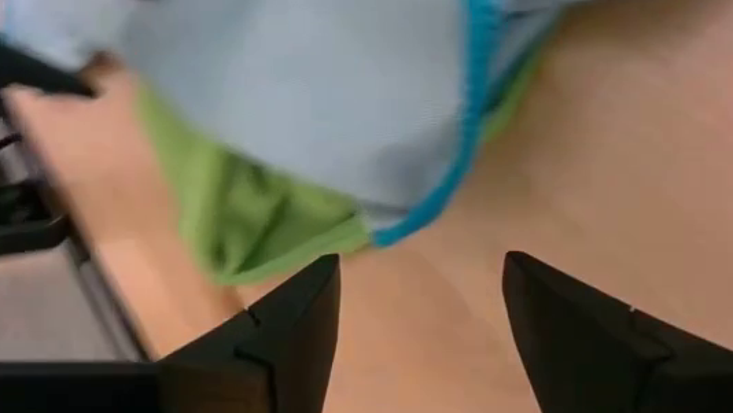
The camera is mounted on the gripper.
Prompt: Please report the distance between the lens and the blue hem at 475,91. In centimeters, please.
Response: Around 11.5 centimeters.

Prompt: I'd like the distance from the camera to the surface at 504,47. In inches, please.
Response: Around 4.9 inches.

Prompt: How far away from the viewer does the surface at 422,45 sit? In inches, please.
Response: The depth is 4.7 inches.

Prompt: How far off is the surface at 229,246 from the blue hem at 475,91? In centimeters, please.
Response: Looks like 11.4 centimeters.

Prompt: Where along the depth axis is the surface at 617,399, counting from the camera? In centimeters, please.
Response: That's 6.4 centimeters.

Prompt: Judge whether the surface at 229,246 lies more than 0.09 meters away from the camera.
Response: yes

